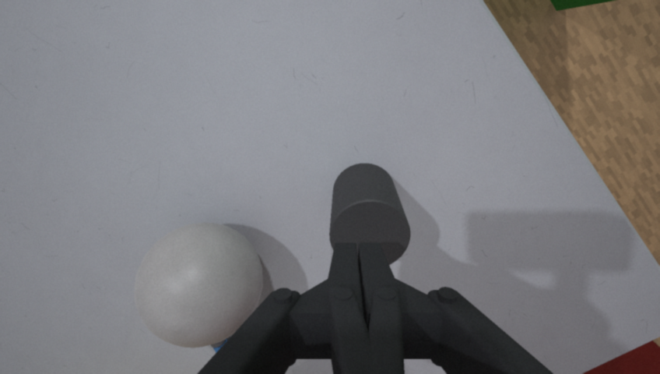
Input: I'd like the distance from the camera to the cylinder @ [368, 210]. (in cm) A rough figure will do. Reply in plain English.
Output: The cylinder @ [368, 210] lies at roughly 12 centimetres from the camera.
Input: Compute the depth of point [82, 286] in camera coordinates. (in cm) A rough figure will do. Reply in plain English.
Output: The z-distance from the camera to point [82, 286] is 20 centimetres.
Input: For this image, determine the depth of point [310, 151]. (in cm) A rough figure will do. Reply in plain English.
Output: In this image, the depth of point [310, 151] is roughly 16 centimetres.
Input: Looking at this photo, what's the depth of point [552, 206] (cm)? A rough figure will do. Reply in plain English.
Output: Measured from the camera, point [552, 206] is 17 centimetres away.
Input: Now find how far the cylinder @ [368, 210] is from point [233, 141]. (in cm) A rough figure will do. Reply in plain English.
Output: A string stretched from point [233, 141] to the cylinder @ [368, 210] would measure 8 centimetres.
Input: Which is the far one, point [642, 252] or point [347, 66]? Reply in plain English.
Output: Of point [642, 252] and point [347, 66], the more distant from the viewpoint is point [642, 252].
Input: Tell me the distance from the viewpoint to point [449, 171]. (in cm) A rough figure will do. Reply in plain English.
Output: The distance from the camera to point [449, 171] is 16 centimetres.
